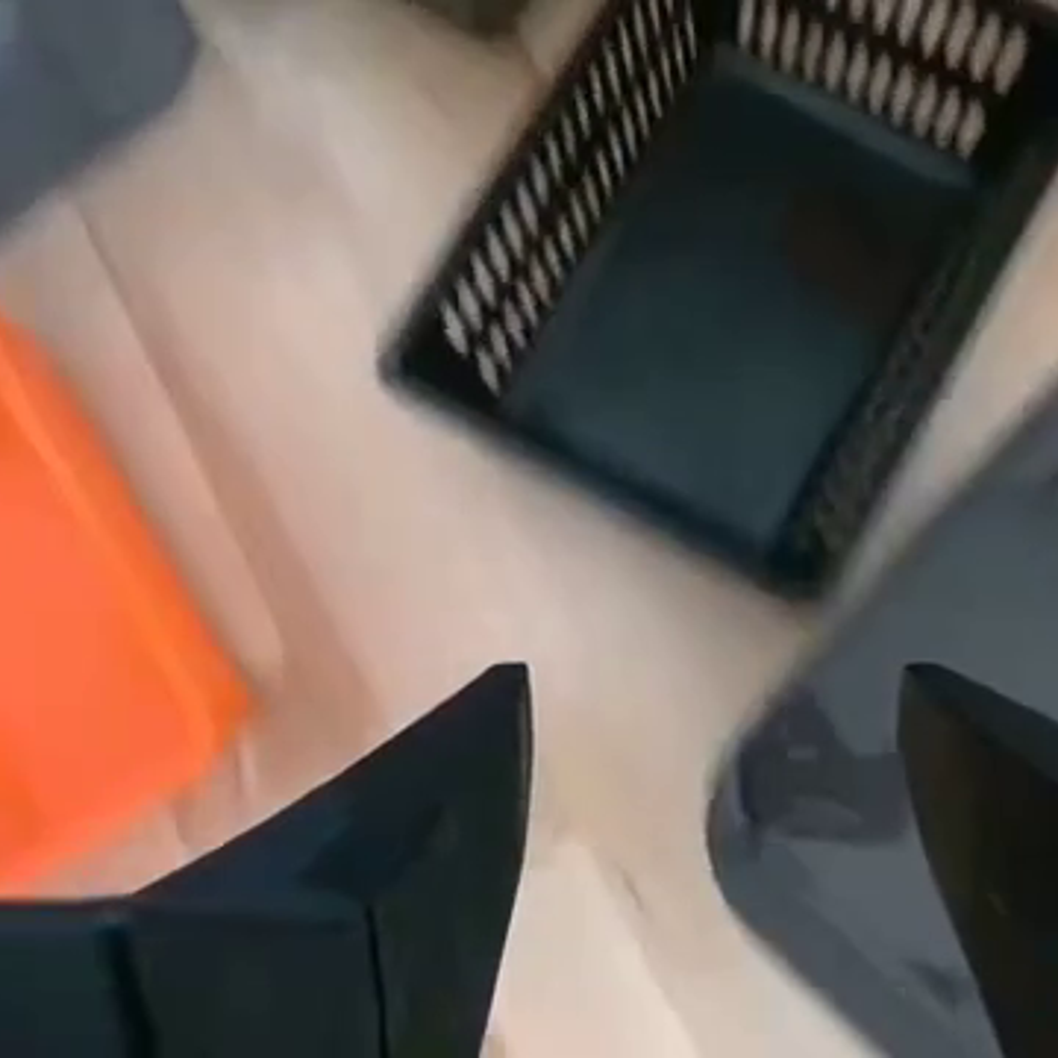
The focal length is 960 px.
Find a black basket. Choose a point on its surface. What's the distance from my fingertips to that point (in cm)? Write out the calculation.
Where the fingertips would meet: pixel (737, 701), depth ≈ 10.9 cm
Black basket: pixel (695, 312), depth ≈ 26.6 cm
Ahead = object depth - fingertip depth = 26.6 - 10.9 = 15.7 cm
Right of the fingertips ≈ 0.3 cm
Down from the fingertips ≈ -8.1 cm
Total distance = √(ahead² + right² + down²) = √(15.7² + 0.3² + (-8.1)²) = 17.7 cm
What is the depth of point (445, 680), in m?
0.25
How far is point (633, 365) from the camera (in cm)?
26.4
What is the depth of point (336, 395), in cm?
26.6
